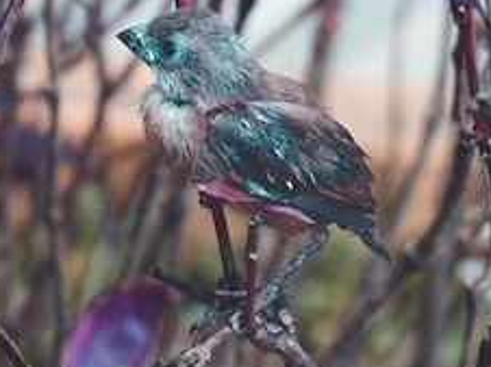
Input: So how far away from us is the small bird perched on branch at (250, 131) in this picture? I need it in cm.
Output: 68.8 cm
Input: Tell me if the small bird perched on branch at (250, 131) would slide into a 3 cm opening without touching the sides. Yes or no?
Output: no
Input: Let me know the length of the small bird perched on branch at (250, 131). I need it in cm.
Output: 10.3 cm
